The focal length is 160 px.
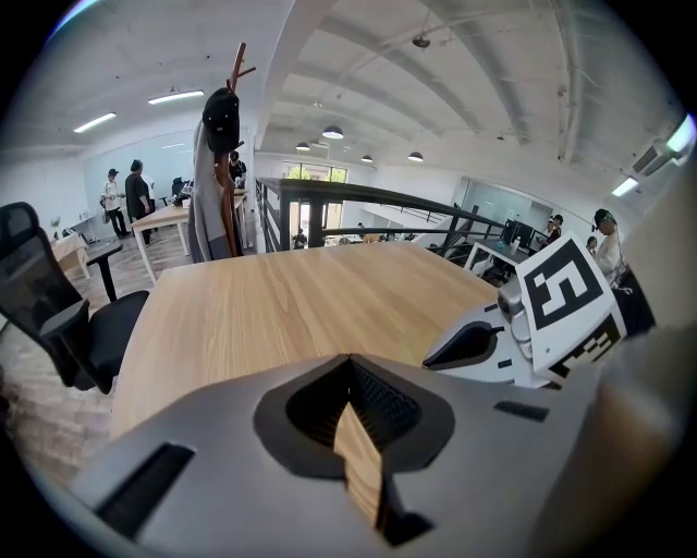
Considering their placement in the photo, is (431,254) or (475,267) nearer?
(431,254)

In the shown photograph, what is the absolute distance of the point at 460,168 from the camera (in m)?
4.09

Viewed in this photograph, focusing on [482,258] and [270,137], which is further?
[270,137]

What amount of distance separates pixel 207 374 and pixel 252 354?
8.4 cm

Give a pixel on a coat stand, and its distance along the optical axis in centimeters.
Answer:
[223,164], 54.7 centimeters

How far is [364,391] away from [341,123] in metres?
6.37

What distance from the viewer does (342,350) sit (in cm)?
28.6

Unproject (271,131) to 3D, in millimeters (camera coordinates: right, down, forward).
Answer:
(-2575, -4932, 4196)

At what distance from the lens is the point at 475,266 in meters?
2.50

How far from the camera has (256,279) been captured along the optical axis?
1.404 ft

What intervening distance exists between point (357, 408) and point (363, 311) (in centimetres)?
30.1

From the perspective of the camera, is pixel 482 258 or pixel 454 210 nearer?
pixel 454 210

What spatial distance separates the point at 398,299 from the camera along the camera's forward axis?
1.445ft

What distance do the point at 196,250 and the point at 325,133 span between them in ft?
12.61

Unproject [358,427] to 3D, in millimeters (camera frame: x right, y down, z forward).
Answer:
(16, 209, 178)

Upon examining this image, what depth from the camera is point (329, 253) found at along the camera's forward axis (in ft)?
2.07

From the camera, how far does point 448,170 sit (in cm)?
434.7

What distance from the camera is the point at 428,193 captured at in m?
5.06
